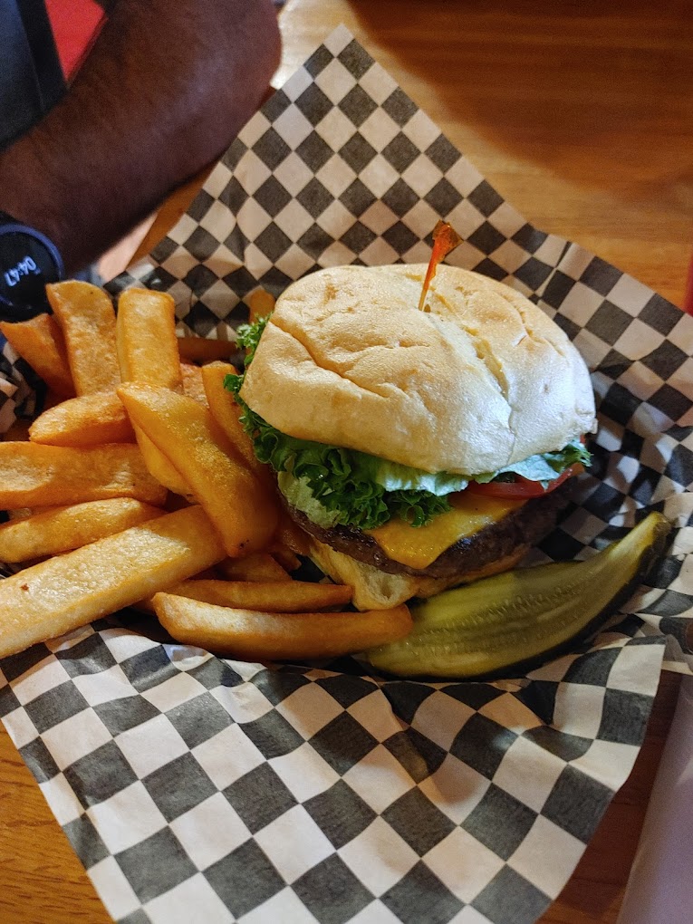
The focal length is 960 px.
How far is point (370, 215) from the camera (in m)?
0.41
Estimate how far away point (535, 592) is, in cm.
32.3
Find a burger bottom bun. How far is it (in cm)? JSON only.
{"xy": [447, 567], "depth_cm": 31.7}
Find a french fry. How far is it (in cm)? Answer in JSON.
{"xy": [277, 630], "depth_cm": 30.4}
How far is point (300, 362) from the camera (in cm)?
31.2
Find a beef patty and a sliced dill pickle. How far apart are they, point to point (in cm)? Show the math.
Beef patty: pixel (460, 550), depth ~ 31.6 cm
Sliced dill pickle: pixel (520, 612), depth ~ 31.9 cm
Gap in the image plane ~ 2.9 cm
Depth gap = 31.9 - 31.6 = 0.3 cm
Straight-line distance = sqrt(gap in the image plane**2 + depth gap**2) = sqrt(2.9**2 + 0.3**2) = 2.9 cm
